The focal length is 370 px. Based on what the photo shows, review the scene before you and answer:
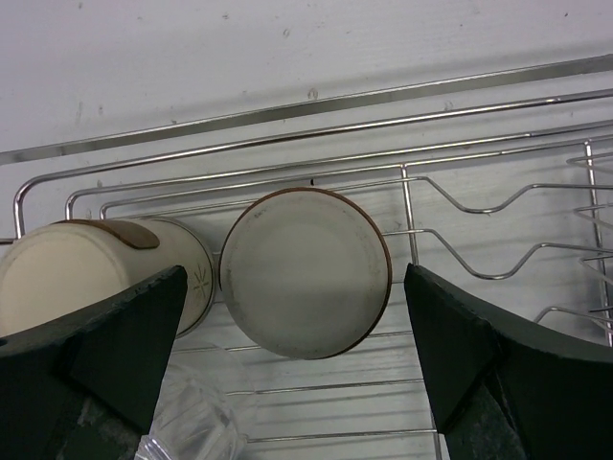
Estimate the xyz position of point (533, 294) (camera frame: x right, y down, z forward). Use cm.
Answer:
(14.5, 4.0, 24.3)

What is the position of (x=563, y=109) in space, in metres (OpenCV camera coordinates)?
(0.164, -0.081, 0.241)

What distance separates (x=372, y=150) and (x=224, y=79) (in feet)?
0.371

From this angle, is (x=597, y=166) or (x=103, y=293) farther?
(x=597, y=166)

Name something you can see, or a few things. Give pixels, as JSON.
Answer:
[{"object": "clear glass", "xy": [192, 425]}]

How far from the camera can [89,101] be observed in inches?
10.37

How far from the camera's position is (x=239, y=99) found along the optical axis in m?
0.256

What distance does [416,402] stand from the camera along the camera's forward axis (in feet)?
0.815

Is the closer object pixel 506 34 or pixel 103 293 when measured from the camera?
pixel 103 293

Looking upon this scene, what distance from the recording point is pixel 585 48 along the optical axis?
241mm

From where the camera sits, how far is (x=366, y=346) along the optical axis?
0.251m

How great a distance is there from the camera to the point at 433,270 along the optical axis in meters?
0.247

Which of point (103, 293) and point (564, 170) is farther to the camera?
point (564, 170)

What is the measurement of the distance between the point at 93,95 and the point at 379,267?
246 millimetres

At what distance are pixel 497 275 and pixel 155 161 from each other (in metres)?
0.245

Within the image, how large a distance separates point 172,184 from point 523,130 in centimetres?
23.8

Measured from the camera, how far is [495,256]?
0.802 feet

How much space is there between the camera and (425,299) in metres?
0.123
